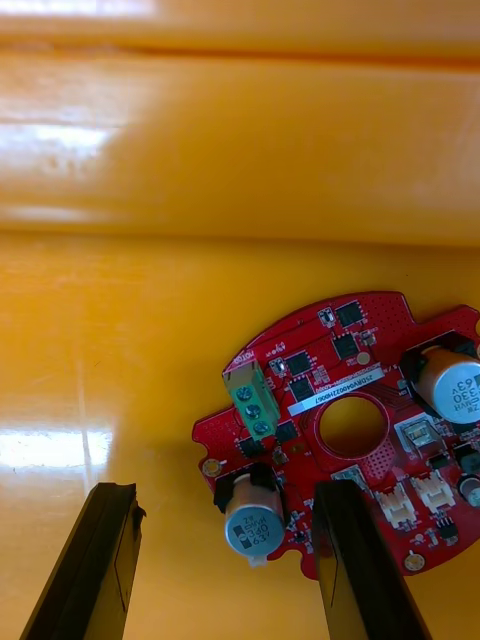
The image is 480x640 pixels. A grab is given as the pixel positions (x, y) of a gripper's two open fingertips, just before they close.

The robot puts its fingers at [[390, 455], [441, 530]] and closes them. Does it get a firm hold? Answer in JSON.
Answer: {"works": true}

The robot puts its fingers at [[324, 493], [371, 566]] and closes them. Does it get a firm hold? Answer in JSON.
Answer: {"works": false, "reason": "misses"}

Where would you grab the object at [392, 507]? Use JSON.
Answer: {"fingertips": [[391, 454], [434, 536]]}

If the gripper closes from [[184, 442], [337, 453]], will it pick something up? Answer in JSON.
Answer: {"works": false, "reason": "slips"}

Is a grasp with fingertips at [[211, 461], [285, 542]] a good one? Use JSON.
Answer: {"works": true}

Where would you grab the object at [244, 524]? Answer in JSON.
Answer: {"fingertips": [[175, 493], [323, 503]]}

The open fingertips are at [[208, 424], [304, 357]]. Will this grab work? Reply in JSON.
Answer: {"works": true}

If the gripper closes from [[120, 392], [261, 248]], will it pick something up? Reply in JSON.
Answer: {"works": false, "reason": "misses"}

